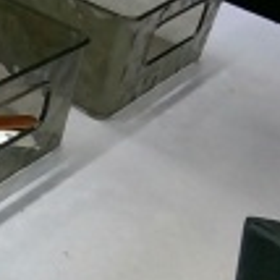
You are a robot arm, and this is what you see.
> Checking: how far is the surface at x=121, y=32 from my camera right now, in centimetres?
around 37.6 centimetres
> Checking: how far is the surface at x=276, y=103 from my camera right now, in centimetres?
around 49.3 centimetres
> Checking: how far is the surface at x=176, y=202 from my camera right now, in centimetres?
around 36.3 centimetres
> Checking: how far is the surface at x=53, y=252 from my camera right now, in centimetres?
around 30.1 centimetres
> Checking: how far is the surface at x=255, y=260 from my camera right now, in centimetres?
around 9.8 centimetres
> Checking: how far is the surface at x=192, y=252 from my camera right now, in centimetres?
around 33.1 centimetres
